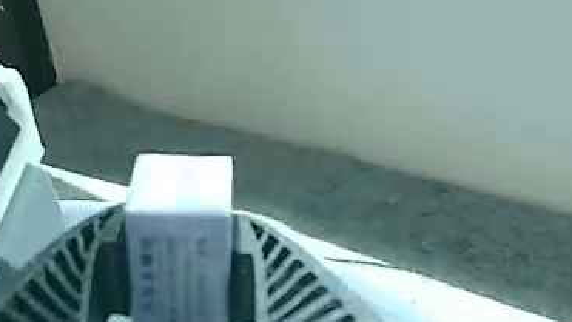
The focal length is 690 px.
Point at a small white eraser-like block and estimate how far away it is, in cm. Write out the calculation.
Position in the image: (178, 208)
Edge pixels: (131, 308), (227, 308)
Size in pixels = 227 - 131 = 96 px
True size: about 1.7 cm
Depth = focal length * true size / size in pixels = 690 * 1.7 / 96 = 12.2 cm
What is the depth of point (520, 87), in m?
0.45
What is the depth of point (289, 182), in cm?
54.6
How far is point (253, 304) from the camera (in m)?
0.11
